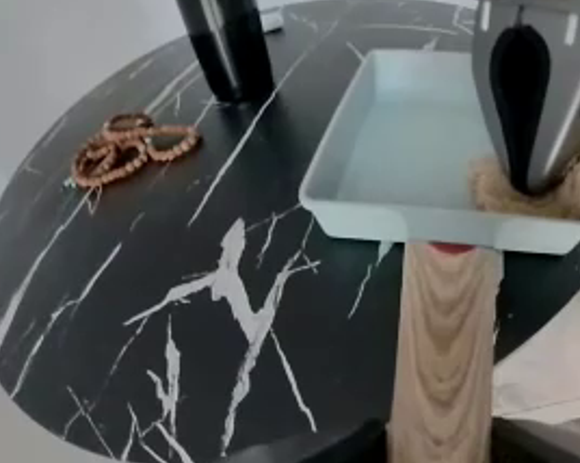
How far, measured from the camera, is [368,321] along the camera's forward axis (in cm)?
15.8

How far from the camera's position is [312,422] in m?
0.14

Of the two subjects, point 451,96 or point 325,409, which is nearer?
point 325,409

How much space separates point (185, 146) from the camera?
1.033 ft

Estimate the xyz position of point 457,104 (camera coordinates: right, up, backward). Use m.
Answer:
(0.139, 0.117, -0.254)

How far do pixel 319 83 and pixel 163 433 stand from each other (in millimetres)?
332

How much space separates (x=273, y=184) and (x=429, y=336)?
0.17 m

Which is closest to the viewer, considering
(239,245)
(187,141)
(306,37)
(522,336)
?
(522,336)

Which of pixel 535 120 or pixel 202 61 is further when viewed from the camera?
pixel 202 61

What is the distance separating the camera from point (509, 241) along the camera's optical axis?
142 millimetres

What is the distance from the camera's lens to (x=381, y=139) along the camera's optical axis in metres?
0.24

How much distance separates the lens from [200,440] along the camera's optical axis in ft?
0.49

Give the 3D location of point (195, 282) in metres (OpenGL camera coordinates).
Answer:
(-0.058, -0.030, -0.211)

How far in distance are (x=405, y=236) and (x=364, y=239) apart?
25mm

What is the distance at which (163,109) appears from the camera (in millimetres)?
409

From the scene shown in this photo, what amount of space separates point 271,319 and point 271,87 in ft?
0.91

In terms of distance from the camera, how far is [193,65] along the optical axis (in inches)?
19.39

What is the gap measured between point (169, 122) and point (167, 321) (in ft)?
0.82

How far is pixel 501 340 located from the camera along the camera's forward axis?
126mm

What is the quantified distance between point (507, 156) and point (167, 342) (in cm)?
22.3

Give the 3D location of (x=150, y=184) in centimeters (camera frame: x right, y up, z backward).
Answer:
(-12.2, 4.0, -30.1)

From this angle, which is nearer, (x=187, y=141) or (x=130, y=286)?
(x=130, y=286)

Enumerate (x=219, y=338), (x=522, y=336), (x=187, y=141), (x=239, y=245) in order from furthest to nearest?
(x=187, y=141)
(x=239, y=245)
(x=219, y=338)
(x=522, y=336)
